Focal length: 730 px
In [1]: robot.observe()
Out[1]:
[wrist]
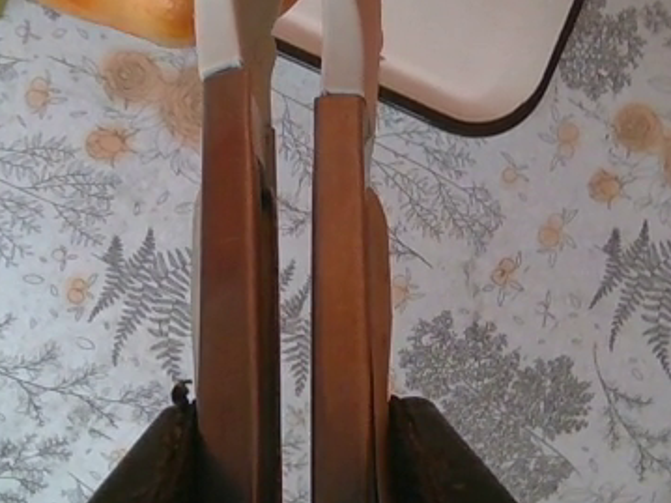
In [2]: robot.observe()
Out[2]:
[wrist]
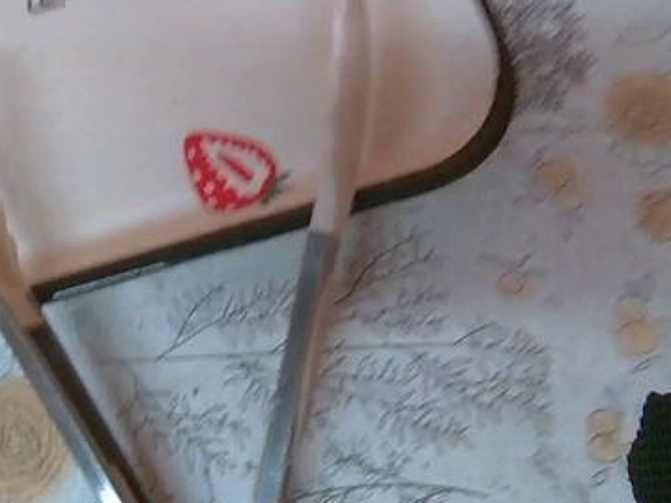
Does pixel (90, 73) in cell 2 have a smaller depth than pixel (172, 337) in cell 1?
Yep.
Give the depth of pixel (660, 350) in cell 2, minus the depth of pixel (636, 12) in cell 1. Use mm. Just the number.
-179
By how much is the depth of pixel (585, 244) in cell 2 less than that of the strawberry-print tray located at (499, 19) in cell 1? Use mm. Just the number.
152
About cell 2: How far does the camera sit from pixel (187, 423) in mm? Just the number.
247
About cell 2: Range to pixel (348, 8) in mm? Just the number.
278
